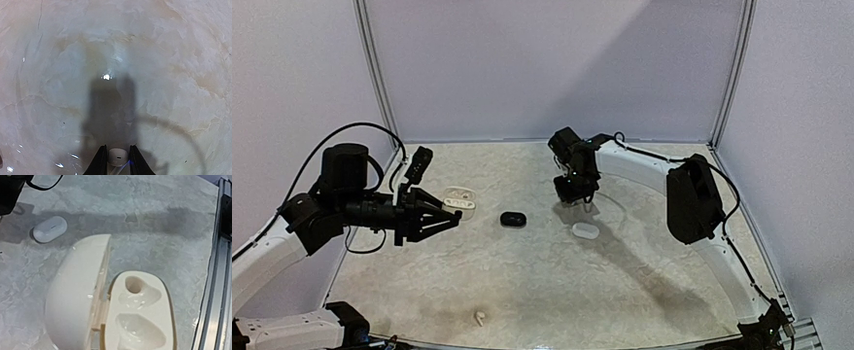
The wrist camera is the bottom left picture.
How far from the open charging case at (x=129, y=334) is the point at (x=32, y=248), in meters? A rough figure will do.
0.38
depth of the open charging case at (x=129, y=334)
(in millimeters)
75
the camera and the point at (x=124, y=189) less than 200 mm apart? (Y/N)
N
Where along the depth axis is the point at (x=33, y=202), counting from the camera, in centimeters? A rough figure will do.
48
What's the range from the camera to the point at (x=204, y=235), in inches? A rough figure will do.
22
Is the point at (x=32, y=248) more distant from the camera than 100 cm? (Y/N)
N
